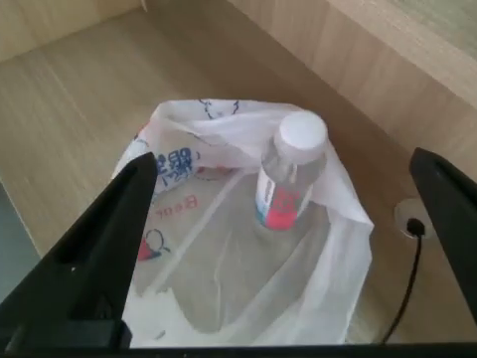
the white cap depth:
0.273 meters.
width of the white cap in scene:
0.042 meters.
